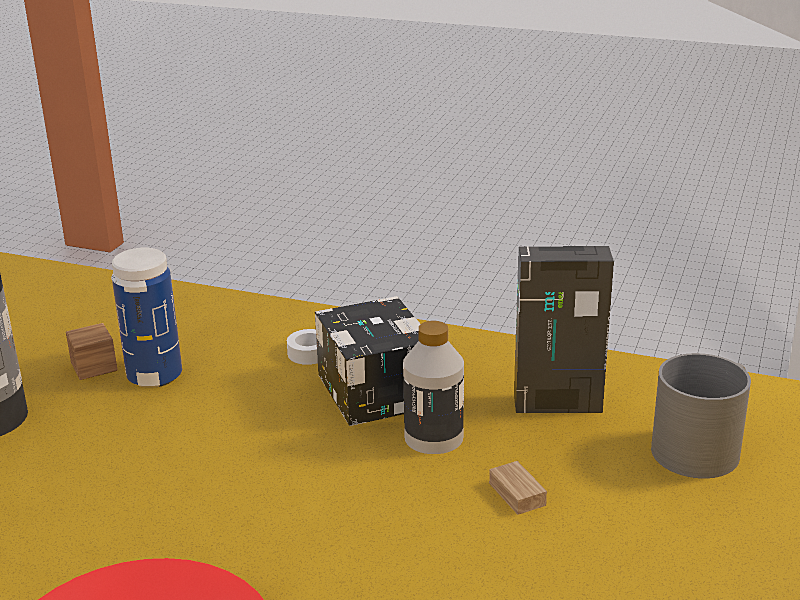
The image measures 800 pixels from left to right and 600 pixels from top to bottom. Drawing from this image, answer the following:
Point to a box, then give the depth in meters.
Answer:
(365, 357), 1.192 meters

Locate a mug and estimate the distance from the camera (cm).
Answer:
[700,422], 110.2 cm

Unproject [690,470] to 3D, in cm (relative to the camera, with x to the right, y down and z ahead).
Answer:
(28.7, 16.8, 112.9)

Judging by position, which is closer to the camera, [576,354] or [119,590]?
[119,590]

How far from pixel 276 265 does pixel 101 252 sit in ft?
1.782

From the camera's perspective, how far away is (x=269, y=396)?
128.0 centimetres

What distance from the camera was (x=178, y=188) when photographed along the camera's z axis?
3.848m

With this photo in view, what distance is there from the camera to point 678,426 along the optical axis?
1115 millimetres

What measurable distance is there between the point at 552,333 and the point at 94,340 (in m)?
0.523

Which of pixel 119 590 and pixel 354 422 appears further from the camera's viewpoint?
pixel 354 422

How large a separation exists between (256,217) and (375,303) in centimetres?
237.6

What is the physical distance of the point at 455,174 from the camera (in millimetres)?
3914

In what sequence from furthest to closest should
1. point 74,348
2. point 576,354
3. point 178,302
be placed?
1. point 178,302
2. point 74,348
3. point 576,354

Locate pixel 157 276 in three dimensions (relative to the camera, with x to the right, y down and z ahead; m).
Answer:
(-0.264, -0.026, 1.246)

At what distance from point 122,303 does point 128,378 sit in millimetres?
101

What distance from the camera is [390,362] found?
1.206 m

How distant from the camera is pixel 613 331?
291.9 centimetres

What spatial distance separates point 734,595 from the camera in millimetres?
982

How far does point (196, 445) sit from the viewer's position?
1.198 m
